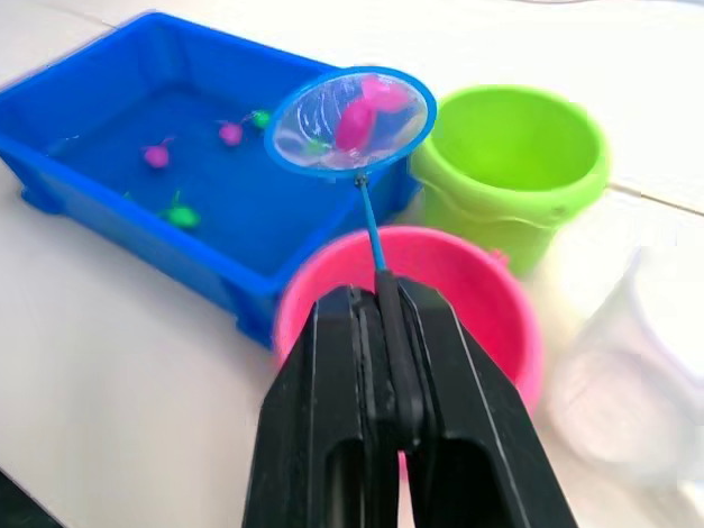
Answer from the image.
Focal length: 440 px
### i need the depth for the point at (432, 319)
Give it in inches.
2.8 in

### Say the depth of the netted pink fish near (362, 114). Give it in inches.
8.0 in

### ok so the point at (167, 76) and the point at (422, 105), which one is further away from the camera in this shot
the point at (167, 76)

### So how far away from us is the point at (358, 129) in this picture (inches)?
7.8 in

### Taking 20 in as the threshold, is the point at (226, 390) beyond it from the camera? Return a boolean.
false

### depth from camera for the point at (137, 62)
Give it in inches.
16.3 in

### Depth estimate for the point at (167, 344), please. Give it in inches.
11.0 in

